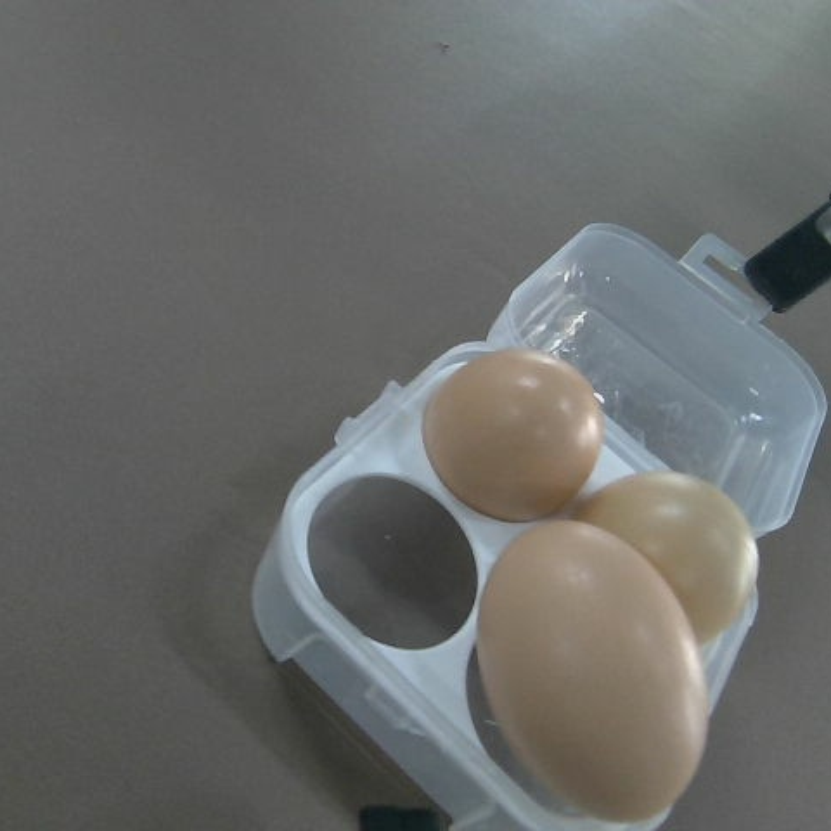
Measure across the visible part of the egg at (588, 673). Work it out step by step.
Actual span ≈ 4.1 cm
Edges: (497, 719), (687, 624)
Span in the image = sqrt((687 - 497)^2 + (719 - 624)^2) = 212 px
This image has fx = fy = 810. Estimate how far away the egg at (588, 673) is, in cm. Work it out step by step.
Distance = focal length * actual span / span in the image = 810 * 4.1 / 212 = 15.7 cm
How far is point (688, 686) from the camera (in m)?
0.15
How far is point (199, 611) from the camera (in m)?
0.19
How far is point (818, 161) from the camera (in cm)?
45.0
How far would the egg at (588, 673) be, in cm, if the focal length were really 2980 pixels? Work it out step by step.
Distance = focal length * actual span / span in the image = 2980 * 4.1 / 212 = 57.6 cm
